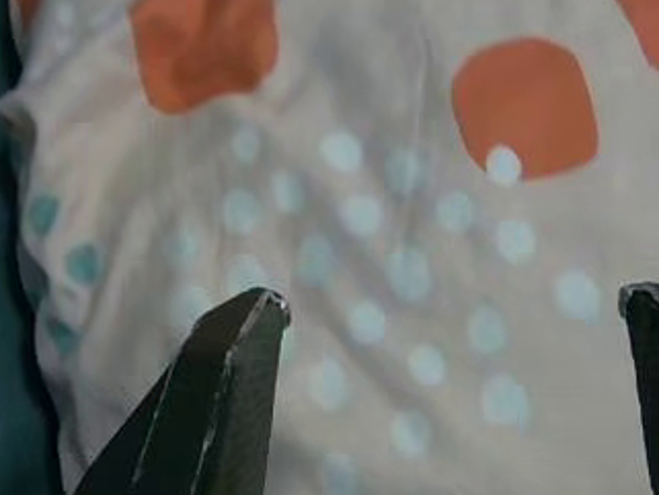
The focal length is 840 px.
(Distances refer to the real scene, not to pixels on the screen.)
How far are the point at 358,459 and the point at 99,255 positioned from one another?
4.22 inches

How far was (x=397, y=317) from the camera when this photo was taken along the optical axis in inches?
8.99

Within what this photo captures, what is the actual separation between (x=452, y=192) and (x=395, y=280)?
0.029m

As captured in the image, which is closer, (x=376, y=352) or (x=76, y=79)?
(x=376, y=352)

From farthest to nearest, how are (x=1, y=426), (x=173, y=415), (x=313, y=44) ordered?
(x=1, y=426), (x=313, y=44), (x=173, y=415)

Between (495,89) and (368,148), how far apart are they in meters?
0.041

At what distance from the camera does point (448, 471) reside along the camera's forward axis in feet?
0.726

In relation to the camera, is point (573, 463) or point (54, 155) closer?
point (573, 463)

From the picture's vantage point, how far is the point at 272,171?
251mm

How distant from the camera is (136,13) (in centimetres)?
28.8

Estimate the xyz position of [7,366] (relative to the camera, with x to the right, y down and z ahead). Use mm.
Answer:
(-116, 43, 309)

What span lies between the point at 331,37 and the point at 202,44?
0.153 feet

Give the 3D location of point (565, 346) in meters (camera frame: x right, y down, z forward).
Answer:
(0.063, 0.026, 0.218)

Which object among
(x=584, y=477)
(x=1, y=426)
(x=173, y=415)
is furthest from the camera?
(x=1, y=426)

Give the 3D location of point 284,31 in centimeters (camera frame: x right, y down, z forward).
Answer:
(-1.5, -7.0, 26.9)

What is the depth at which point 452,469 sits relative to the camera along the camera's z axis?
0.725 feet

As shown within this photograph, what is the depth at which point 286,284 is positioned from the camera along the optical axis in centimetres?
23.9

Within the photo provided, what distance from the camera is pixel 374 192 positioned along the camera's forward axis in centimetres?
23.7

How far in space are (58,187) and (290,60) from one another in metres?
0.086

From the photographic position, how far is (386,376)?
0.227 metres

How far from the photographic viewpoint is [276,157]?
25.2 cm

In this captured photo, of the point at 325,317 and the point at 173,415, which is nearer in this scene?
the point at 173,415
